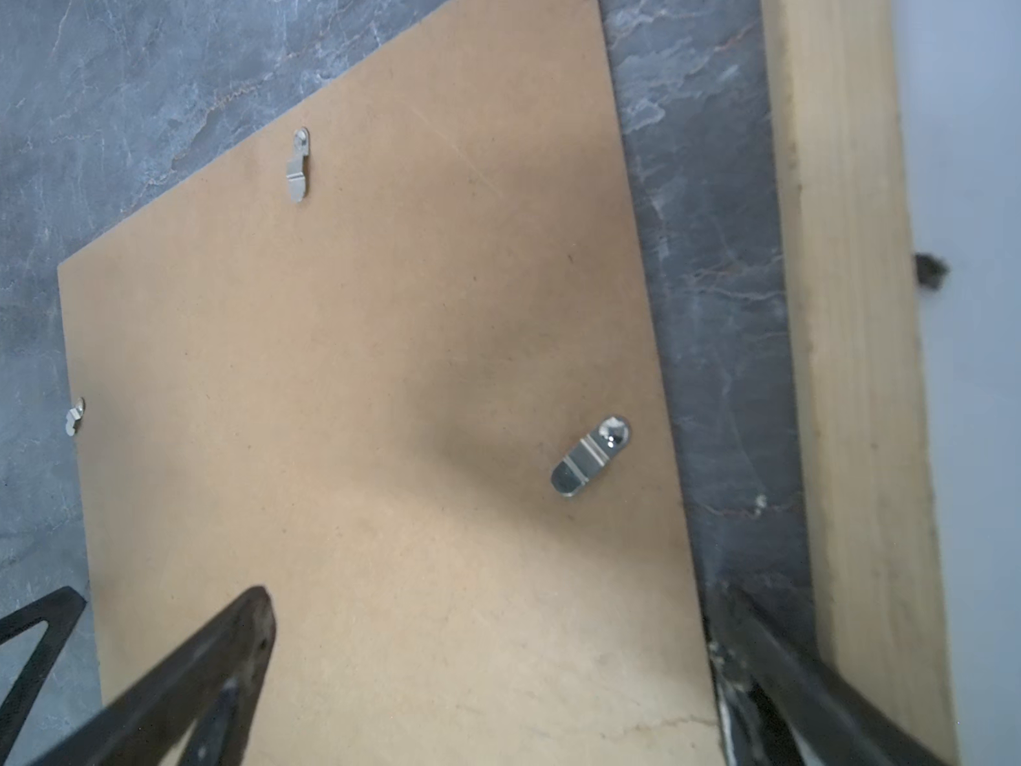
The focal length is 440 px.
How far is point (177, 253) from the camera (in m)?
0.184
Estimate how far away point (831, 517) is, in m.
0.081
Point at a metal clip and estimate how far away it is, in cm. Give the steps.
Pixel: (604, 440)
Endpoints: (556, 489), (624, 420)
Span in pixels = √((624 − 556)² + (489 − 420)²) = 97 px
Physical span ≈ 2.4 cm
Depth = focal length × physical span ÷ span in pixels = 440 × 2.4 ÷ 97 = 10.9 cm
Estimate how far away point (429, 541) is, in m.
0.129
